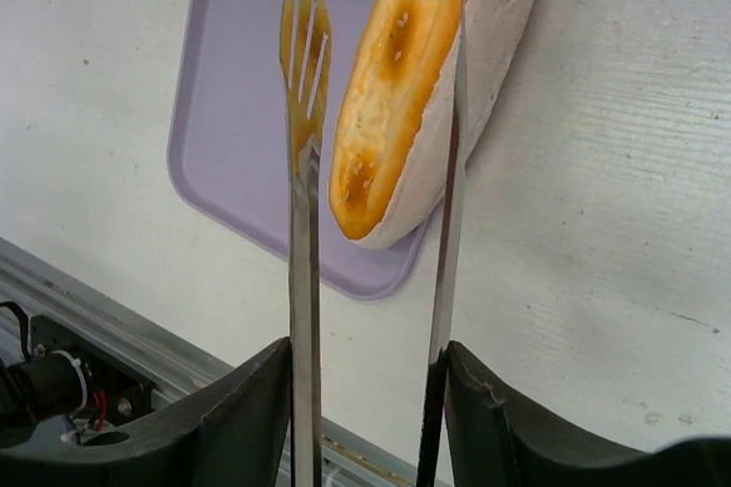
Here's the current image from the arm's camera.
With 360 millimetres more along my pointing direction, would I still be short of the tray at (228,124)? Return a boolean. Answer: False
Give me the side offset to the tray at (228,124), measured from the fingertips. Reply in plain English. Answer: Something like 112 millimetres to the left.
